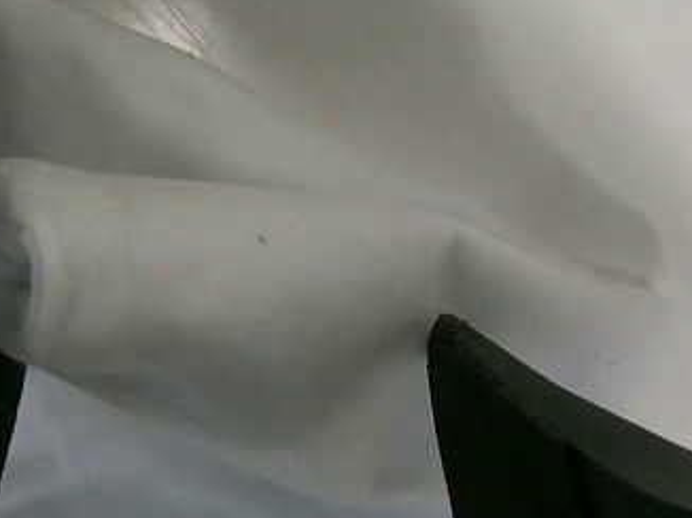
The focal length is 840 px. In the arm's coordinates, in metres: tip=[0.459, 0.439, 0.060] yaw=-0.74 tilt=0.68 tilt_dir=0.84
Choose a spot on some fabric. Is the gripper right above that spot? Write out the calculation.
Fabric: at (217, 291)
Where the gripper would land: (224, 330)
Offset right in the image ≈ 0.000 m
Offset up in the image ≈ 0.011 m
Image right, in the arm's axes = (cos(yaw), sin(yaw)) = (cos(-0.74), sin(-0.74)) = (0.738, -0.674)
Image up, in the arm's axes = (-sin(yaw), cos(yaw)) = (0.674, 0.738)
Move = offset right × image right + offset up × image up = 0.000 × (0.738, -0.674) + 0.011 × (0.674, 0.738) = (0.007, 0.008) m
Target = tip + move = (0.459, 0.439) + (0.007, 0.008) = (0.466, 0.447) m
Length of the move = √(0.007² + 0.008²) = 0.011 m
Lined up (within 0.02 m)? 0.011 < 0.02, so yes
